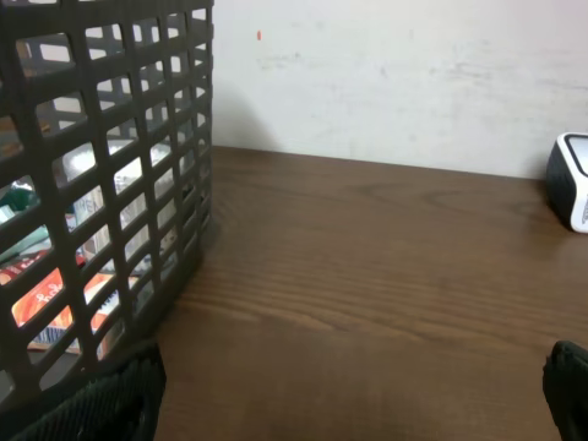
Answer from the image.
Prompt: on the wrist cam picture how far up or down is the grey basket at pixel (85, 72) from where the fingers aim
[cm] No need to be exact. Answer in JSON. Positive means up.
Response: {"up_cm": 5}

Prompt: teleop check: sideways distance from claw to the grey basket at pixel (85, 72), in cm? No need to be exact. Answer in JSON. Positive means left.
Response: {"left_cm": 12}

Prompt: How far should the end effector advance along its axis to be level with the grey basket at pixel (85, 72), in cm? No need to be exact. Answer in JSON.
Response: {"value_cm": 11}

